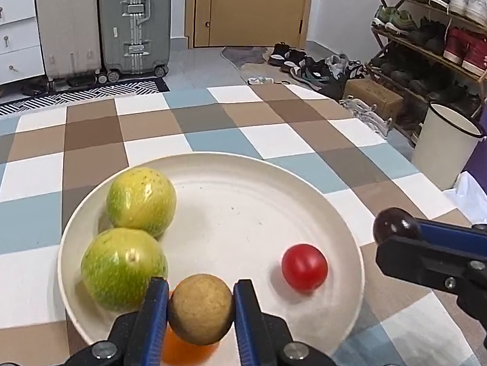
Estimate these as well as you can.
Advising a photographer using on-camera flash on two matching objects: which risks being underexposed, the small brown round fruit seen at <202, 300> or the red fruit seen at <305, 264>?
The red fruit
Which of the small brown round fruit seen at <202, 300> or the red fruit seen at <305, 264> could the wrist camera touch with a longer straight move?
The red fruit
If a flashlight at the small brown round fruit seen at <202, 300> were aimed straight at the red fruit seen at <305, 264>, which way across the photo would its beam point, right or left?
Right
To slide the red fruit seen at <305, 264> until it touches the small brown round fruit seen at <202, 300>, which way, left or right, must the red fruit seen at <305, 264> be pushed as seen in the image?
Left
